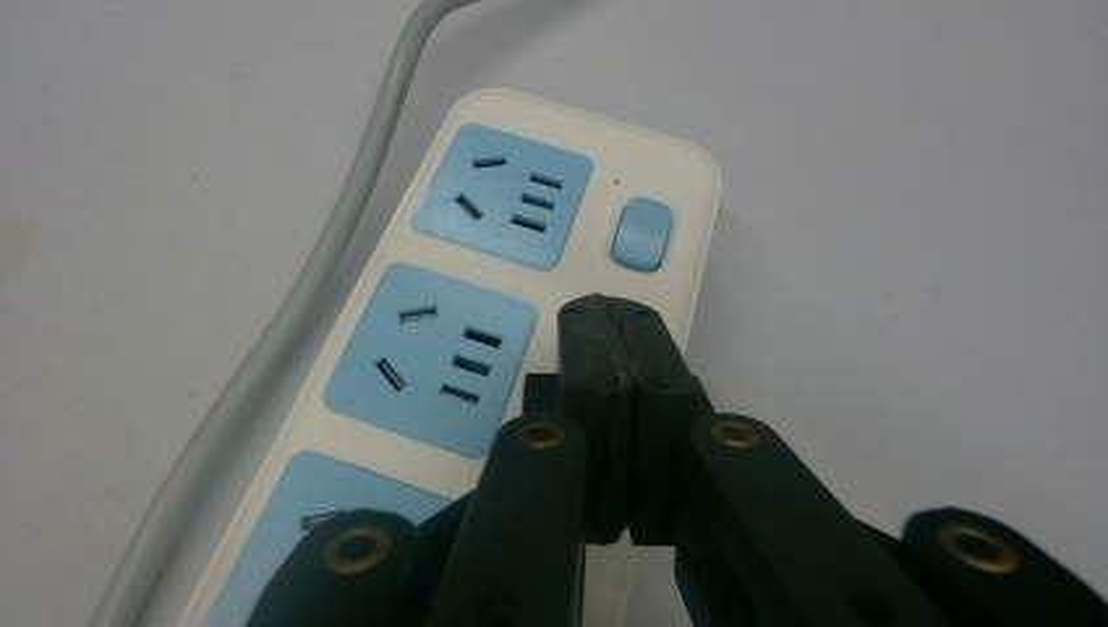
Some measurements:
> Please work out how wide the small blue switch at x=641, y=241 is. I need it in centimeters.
1.1 cm
